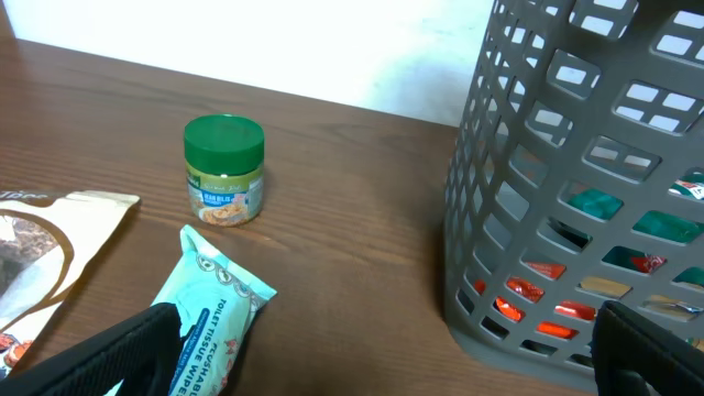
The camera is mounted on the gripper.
If only the left half of the picture were kept, would the green-lidded jar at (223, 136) be cropped out?
no
Say someone nudges the teal wipes packet at (218, 295) straight away from the middle of the picture. Would it slide right or left?
left
Counting pixel rows from the top of the image, which of the green-lidded jar or the teal wipes packet at (218, 295) has the higher row index?
the teal wipes packet
If this picture were projected onto a screen, which side would the teal wipes packet at (218, 295) be on for the audience in front: right or left?
left
